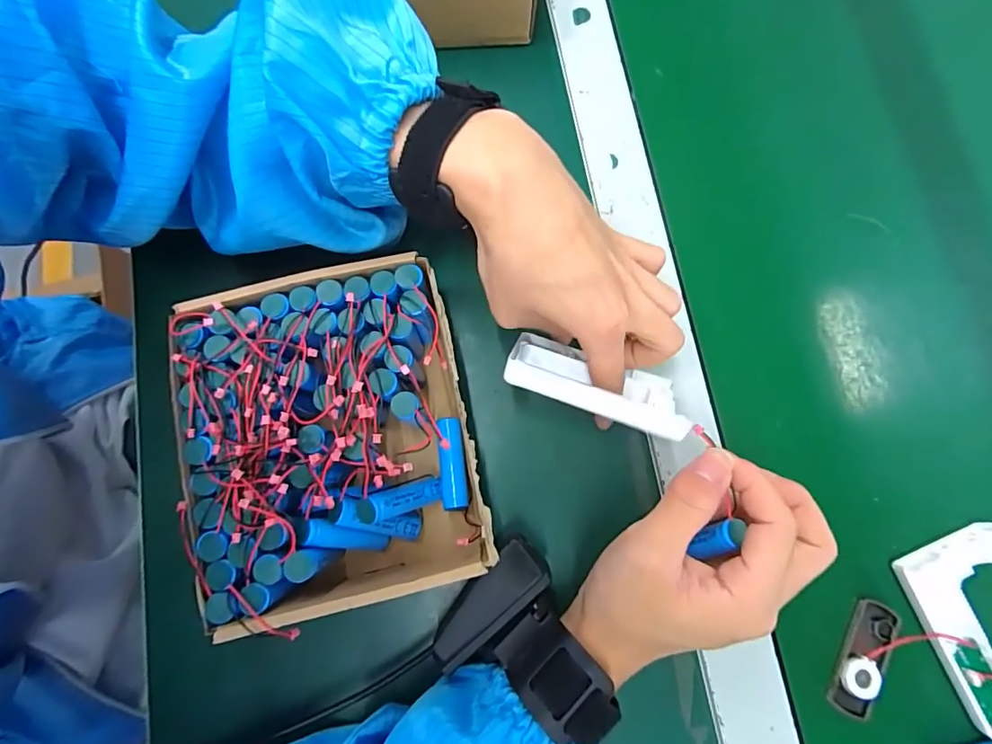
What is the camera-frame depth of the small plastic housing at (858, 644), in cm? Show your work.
Edge pixels: (882, 602), (846, 715)
Physical span across the line of sight ≈ 6.6 cm
Span in the image = √((882 - 846)² + (715 - 602)²) = 119 px
Focal length ≈ 500 px
Depth = focal length × physical span / span in the image = 500 × 6.6 / 119 = 27.7 cm
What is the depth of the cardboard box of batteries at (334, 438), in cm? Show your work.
Edge pixels: (282, 278), (353, 609)
Physical span across the line of sight ≈ 18.4 cm
Span in the image = √((353 - 282)² + (609 - 278)²) = 339 px
Depth = focal length × physical span / span in the image = 500 × 18.4 / 339 = 27.1 cm
